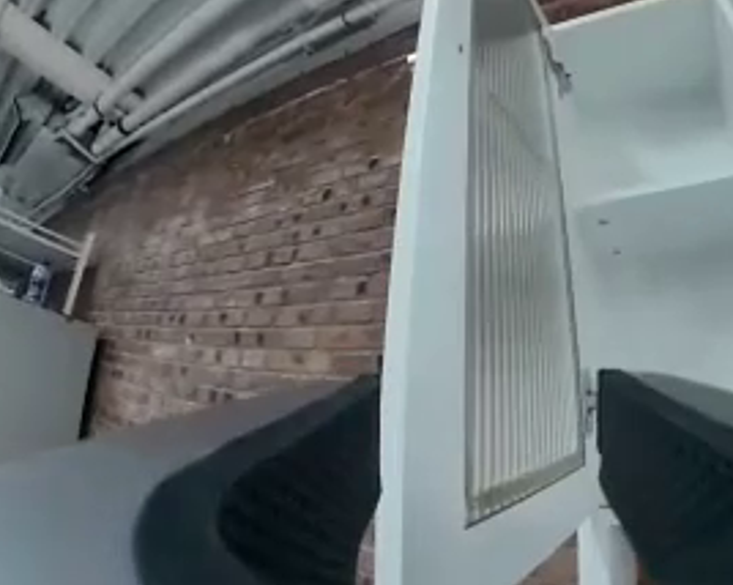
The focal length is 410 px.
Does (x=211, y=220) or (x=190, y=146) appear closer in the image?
(x=211, y=220)

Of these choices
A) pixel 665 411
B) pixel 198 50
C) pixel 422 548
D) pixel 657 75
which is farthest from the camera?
pixel 198 50

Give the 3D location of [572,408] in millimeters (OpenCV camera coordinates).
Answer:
(136, 87, 268)

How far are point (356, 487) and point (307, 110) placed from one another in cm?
154.7

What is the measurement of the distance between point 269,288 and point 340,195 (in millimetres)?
346

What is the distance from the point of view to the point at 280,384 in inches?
45.03

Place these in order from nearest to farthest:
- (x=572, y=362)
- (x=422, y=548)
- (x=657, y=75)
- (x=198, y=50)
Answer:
1. (x=422, y=548)
2. (x=572, y=362)
3. (x=657, y=75)
4. (x=198, y=50)

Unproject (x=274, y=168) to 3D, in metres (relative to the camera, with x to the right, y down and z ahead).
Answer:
(-0.337, -0.424, 1.460)

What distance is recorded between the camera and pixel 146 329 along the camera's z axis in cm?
173.8

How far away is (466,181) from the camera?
187 mm

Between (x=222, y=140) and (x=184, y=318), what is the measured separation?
31.76 inches

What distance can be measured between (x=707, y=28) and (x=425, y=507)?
2.334 feet

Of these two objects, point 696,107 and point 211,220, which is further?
point 211,220

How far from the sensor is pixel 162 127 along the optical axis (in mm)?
2247

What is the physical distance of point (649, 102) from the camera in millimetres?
569

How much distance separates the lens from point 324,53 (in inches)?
56.87

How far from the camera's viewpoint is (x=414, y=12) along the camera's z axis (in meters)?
1.195

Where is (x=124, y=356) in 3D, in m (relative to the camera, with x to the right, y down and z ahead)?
(-1.035, 0.308, 1.819)

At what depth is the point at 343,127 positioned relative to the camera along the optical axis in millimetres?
1287

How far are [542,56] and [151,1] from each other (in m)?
2.175

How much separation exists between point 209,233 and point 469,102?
156.4 centimetres

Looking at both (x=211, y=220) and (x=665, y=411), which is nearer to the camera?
(x=665, y=411)

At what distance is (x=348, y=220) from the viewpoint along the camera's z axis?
44.80 inches
